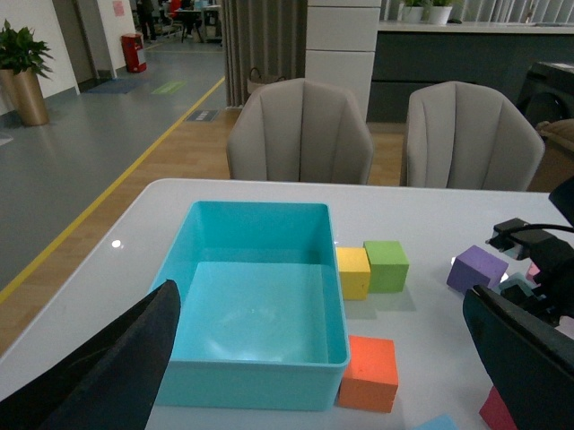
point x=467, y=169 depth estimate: 102 centimetres
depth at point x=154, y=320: 8 centimetres
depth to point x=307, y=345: 50 centimetres
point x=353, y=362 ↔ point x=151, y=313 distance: 37 centimetres
